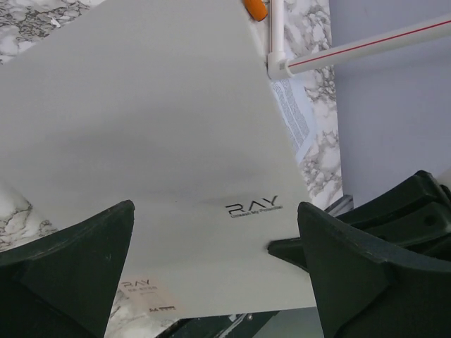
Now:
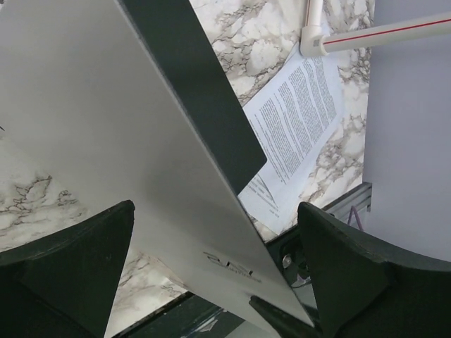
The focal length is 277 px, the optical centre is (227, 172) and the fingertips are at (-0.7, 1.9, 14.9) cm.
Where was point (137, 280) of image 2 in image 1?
[126, 311]
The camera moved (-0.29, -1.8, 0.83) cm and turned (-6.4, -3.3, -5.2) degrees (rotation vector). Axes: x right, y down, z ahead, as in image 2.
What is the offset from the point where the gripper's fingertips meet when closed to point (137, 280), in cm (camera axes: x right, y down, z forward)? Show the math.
Same point in image 1: (126, 311)
Lens distortion: small
With the camera's turn undone = (126, 311) rotated by (6.4, 3.3, 5.2) degrees = (138, 264)
Disparity in y = 264 − 280 = -16 px
Pixels from centre = 264 − 172 = 92 px
Depth = (focal length × move down − pixels from centre × move ahead) / disparity = (277 × (-1.8) − 92 × 0.83) / (-16) = (-498.6 − 76.36) / (-16) = -574.96 / (-16) = 35.9 cm
Right of the camera ≈ -11.8 cm
Down from the camera ≈ 14.2 cm
From the fingertips = (right, down, depth) − fingertips = (-11.8, 14.2, 35.9) − (-0.7, 1.9, 14.9) = (-11.1, 12.3, 21.0) cm
Would the fingertips close on that exact spot? no
